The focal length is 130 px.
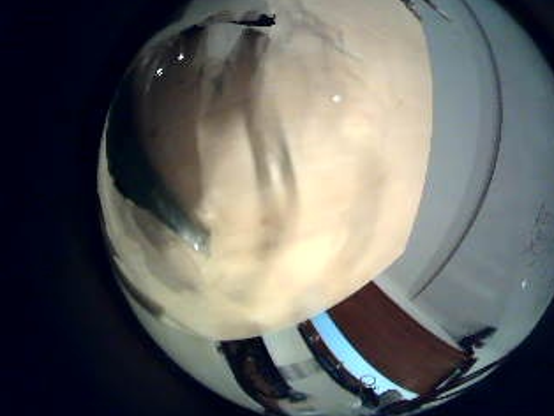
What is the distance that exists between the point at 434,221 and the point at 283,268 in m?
0.832

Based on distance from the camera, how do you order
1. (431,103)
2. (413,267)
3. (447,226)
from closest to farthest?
(431,103), (447,226), (413,267)

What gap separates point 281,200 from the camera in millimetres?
87

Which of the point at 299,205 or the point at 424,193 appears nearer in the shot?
the point at 299,205

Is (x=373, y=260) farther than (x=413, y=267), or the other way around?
(x=413, y=267)

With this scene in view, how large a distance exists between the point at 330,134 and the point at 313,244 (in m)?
0.089

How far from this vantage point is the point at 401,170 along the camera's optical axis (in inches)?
3.72

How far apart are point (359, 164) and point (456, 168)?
0.647m

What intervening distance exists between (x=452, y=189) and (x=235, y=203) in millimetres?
768

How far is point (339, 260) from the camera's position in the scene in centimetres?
13.6

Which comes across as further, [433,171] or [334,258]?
[433,171]

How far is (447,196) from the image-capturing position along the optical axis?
25.7 centimetres

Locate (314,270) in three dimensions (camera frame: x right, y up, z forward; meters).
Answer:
(0.035, -0.067, 0.133)

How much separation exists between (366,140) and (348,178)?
34 mm

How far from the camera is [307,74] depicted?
50 millimetres

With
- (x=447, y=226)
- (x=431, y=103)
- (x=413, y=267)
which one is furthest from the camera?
(x=413, y=267)

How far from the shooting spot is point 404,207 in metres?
0.129

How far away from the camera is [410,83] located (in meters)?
0.044

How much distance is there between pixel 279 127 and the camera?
65mm

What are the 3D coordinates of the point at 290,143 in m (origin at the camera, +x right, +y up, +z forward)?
(0.006, 0.036, 0.070)

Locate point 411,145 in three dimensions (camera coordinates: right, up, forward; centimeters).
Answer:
(14.3, 6.7, 8.1)

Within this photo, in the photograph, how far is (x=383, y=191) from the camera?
103 mm

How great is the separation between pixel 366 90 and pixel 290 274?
0.169 meters
